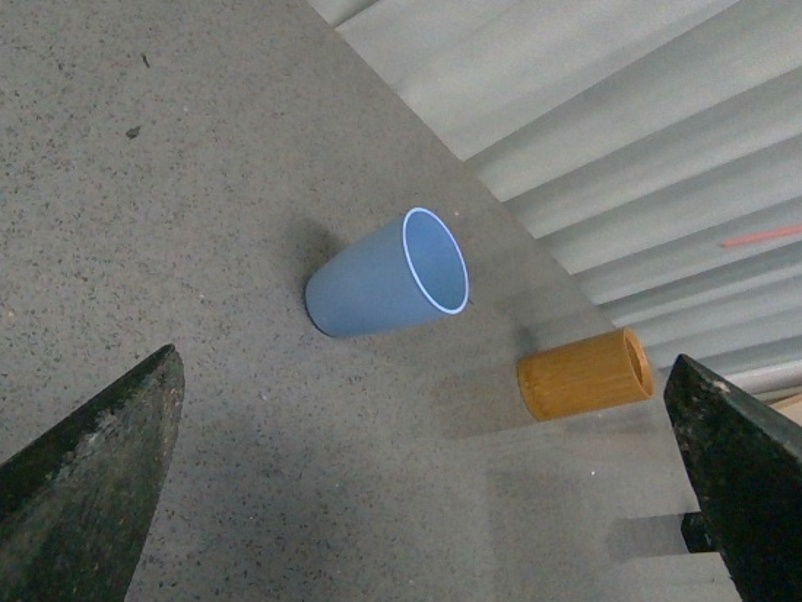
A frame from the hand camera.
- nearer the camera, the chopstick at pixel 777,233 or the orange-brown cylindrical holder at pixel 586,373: orange-brown cylindrical holder
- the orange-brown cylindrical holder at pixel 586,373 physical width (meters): 0.076
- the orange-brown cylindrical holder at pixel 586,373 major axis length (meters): 0.144
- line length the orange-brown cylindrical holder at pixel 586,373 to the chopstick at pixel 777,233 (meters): 0.472
